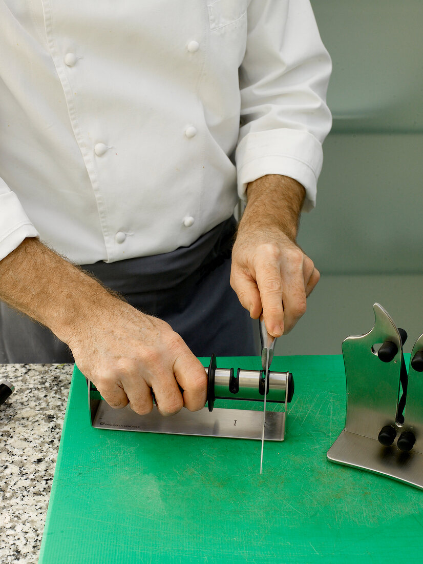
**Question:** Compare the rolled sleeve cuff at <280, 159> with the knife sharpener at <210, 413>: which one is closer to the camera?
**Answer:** The knife sharpener.

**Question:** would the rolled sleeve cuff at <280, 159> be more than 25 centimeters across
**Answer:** No.

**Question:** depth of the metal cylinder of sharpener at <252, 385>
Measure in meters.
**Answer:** 0.865 meters.

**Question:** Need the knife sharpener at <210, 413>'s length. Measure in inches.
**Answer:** 8.6 inches.

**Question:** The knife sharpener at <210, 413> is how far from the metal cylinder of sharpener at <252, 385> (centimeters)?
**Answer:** 7.1 centimeters.

